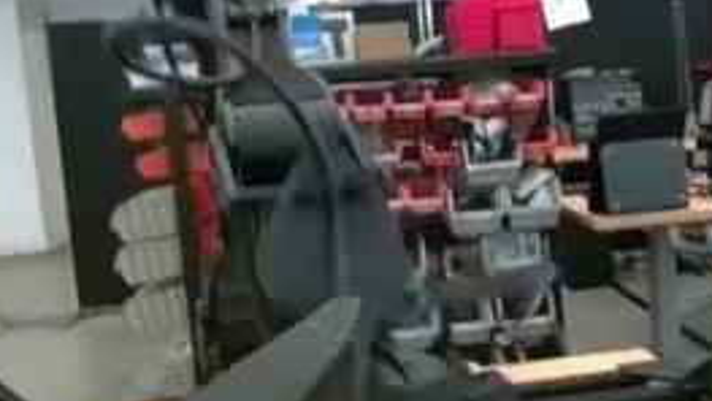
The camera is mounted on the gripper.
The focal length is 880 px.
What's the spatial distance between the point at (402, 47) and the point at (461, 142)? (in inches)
Approximately 12.5 inches
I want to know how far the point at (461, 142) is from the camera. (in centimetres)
Approximately 236.0 centimetres
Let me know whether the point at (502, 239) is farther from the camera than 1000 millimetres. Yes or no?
Yes
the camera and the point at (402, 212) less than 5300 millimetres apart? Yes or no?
Yes
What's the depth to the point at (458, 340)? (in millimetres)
Approximately 2370 millimetres
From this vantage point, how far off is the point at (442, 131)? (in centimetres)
Approximately 238.1 centimetres
